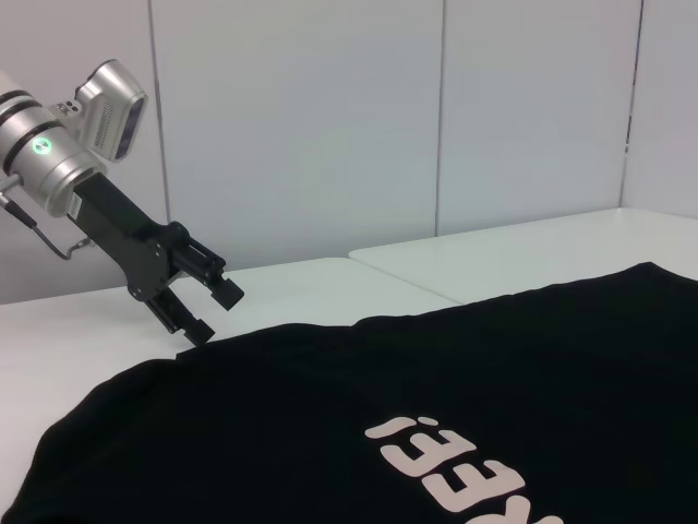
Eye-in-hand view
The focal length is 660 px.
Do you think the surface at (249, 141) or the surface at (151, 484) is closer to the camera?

the surface at (151, 484)

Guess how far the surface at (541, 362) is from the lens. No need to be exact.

54 cm

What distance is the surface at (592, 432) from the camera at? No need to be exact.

43 cm

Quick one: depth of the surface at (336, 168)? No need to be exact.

93 cm

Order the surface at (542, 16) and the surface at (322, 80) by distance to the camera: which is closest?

the surface at (322, 80)

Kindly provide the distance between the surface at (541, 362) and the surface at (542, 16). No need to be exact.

70 cm

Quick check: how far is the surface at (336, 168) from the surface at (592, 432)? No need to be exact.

59 cm

